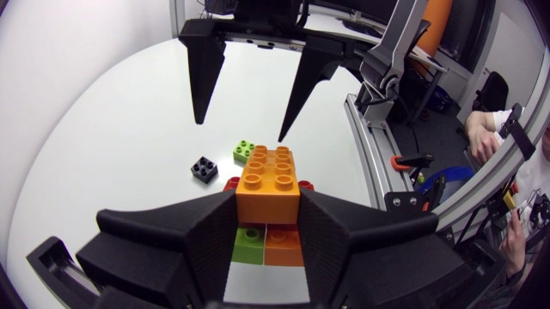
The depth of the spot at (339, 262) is 3.8 cm.
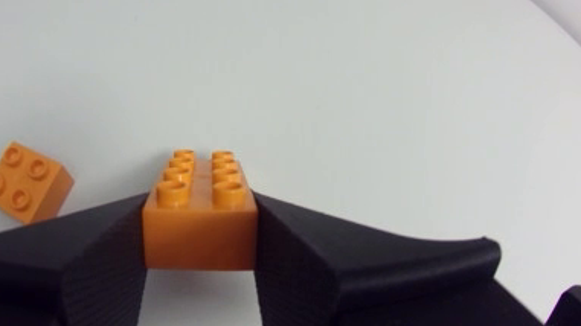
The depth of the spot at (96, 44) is 17.9 cm.
